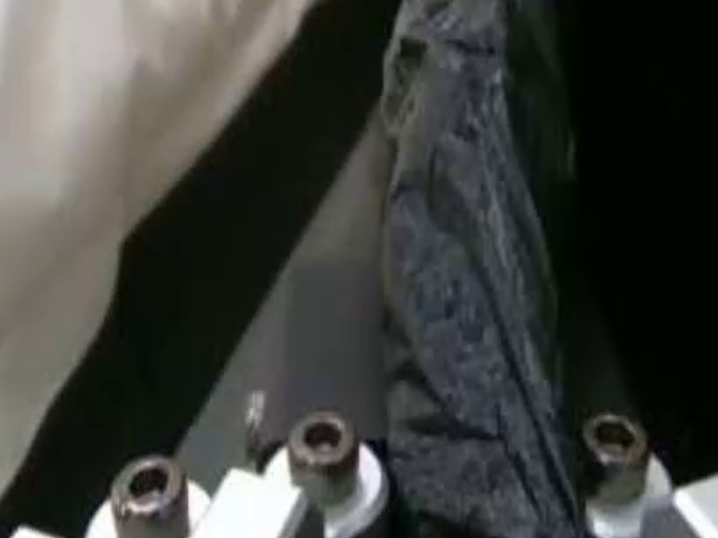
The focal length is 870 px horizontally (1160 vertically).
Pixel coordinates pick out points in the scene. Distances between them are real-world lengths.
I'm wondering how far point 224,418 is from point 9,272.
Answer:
21.7 cm
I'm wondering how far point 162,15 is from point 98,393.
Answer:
14.9 cm
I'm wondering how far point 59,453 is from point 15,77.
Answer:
14.2 cm
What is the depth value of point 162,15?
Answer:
43.3 cm
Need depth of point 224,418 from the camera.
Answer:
54.4 cm
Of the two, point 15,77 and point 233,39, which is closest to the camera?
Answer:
Point 15,77
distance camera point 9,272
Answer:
34.6 cm
